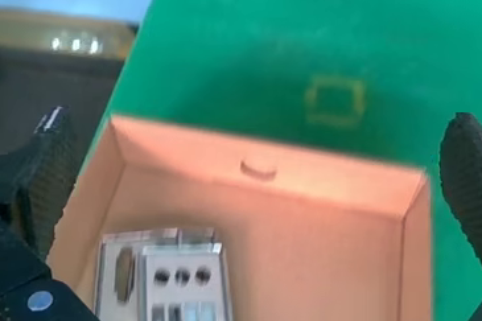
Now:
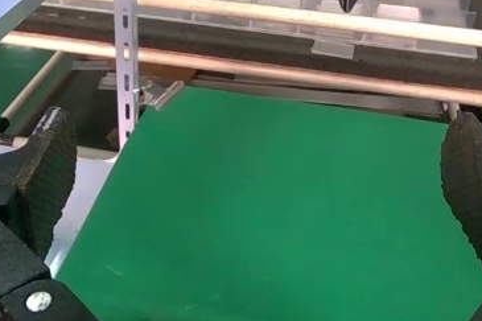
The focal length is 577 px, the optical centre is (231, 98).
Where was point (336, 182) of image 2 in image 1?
out of view
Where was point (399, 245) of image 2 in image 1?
out of view
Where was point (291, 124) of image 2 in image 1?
out of view
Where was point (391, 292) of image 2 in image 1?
out of view
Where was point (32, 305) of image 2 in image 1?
on the gripper
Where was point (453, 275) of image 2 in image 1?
out of view
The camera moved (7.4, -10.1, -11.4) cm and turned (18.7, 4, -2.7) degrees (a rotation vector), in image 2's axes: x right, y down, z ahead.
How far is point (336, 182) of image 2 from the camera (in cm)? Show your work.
In image 1: out of view, so can't triangulate
Depth by eye ≈ 68.9 cm
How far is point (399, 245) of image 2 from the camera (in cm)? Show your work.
In image 1: out of view, so can't triangulate
Depth by eye ≈ 61.3 cm
